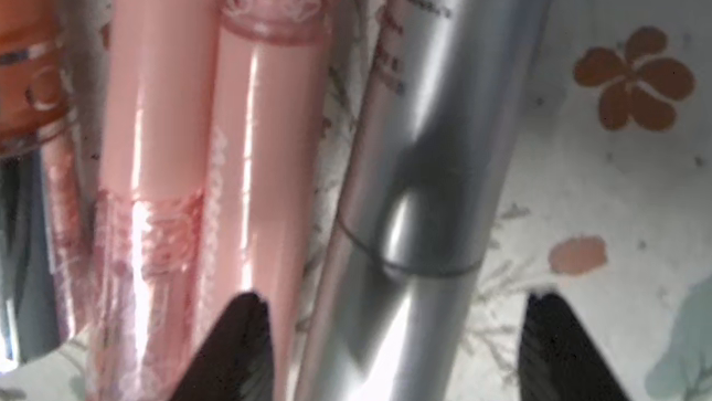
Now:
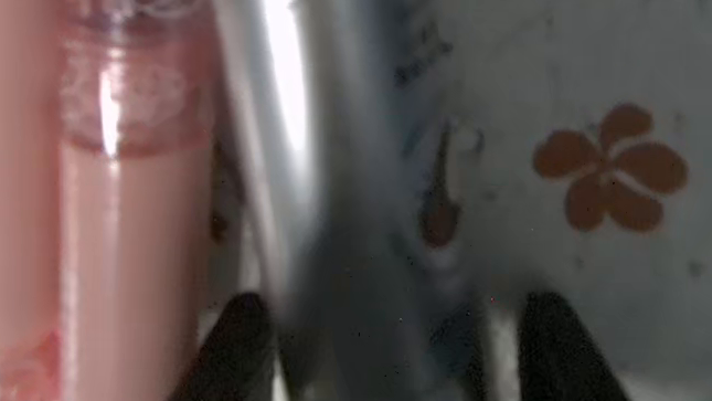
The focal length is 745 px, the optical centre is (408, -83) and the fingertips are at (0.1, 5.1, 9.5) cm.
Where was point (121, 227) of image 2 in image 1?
[265, 101]
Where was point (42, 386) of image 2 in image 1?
[189, 234]
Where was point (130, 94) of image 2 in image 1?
out of view
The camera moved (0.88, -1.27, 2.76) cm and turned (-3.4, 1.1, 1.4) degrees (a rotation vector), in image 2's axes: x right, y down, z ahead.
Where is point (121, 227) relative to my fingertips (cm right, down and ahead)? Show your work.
In image 1: (265, 101)
Lens distortion: small
Without the rotation = (265, 101) rotated by (3.4, -1.1, -1.4) degrees = (256, 59)
Parallax in y = 59 - 227 = -168 px
Pixels from centre = 59 - (-83) = 142 px
Depth = (focal length · move down - pixels from centre · move ahead) / parallax = (745 · (-1.27) - 142 · 2.76) / (-168) = (-946.15 - 391.92) / (-168) = -1338.07 / (-168) = 8.0 cm
Right of the camera ≈ -3.1 cm
Down from the camera ≈ 3.1 cm
Offset = (right, down, depth) - fingertips = (-3.1, 3.1, 8.0) - (0.1, 5.1, 9.5) = (-3.2, -2.0, -1.5) cm
If I closed now, would that point be between the fingertips? no
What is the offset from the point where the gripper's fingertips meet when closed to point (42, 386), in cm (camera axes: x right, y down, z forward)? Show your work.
In image 1: (189, 234)
Lens distortion: small
Without the rotation = (189, 234) rotated by (3.4, -1.1, -1.4) degrees = (186, 190)
Parallax in y = 190 - 386 = -196 px
Pixels from centre = 190 - (-83) = 273 px
Depth = (focal length · move down - pixels from centre · move ahead) / parallax = (745 · (-1.27) - 273 · 2.76) / (-196) = (-946.15 - 753.48) / (-196) = -1699.63 / (-196) = 8.7 cm
Right of the camera ≈ -4.3 cm
Down from the camera ≈ 5.1 cm
Offset = (right, down, depth) - fingertips = (-4.3, 5.1, 8.7) - (0.1, 5.1, 9.5) = (-4.4, 0.0, -0.8) cm
If I closed now, would that point be between the fingertips? maybe
